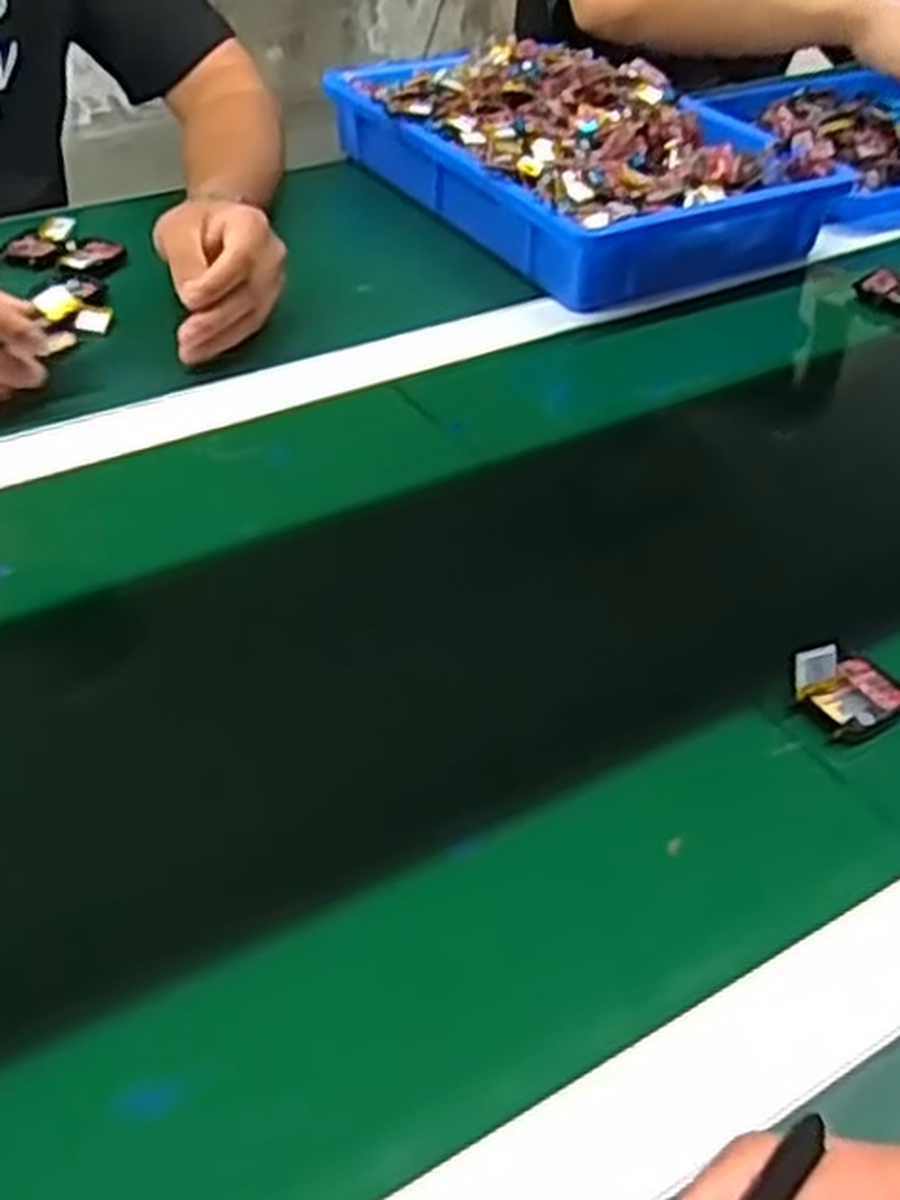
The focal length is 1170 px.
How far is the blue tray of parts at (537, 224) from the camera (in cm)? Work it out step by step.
Endpoints: (324, 92), (841, 198)
Real span ≈ 41.0 cm
Span in pixels = sqrt((841 - 324)^2 + (198 - 92)^2) = 528 px
Distance = focal length * real span / span in pixels = 1170 * 41.0 / 528 = 90.9 cm
